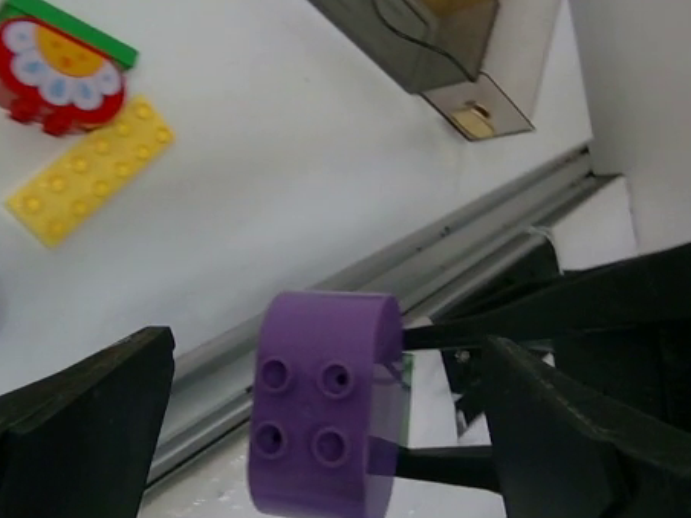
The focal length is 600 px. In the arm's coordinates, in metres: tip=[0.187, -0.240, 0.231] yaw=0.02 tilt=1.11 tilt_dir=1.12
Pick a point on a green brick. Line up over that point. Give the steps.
Green brick: pixel (19, 3)
Where the gripper would land: (311, 343)
Error right in the image ≈ -0.028 m
Error up in the image ≈ 0.148 m
Image right, in the arm's axes = (cos(yaw), sin(yaw)) = (cos(0.02), sin(0.02)) = (1.000, 0.020)
Image up, in the arm's axes = (-sin(yaw), cos(yaw)) = (-0.020, 1.000)
Move = error right * image right + error up * image up = -0.028 * (1.000, 0.020) + 0.148 * (-0.020, 1.000) = (-0.031, 0.147) m
New position = tip + move = (0.187, -0.240) + (-0.031, 0.147) = (0.156, -0.093) m
Length of the move = sqrt((-0.031)^2 + 0.147^2) = 0.150 m
Lined up already (within 0.02 m)? 0.150 >= 0.02, so no
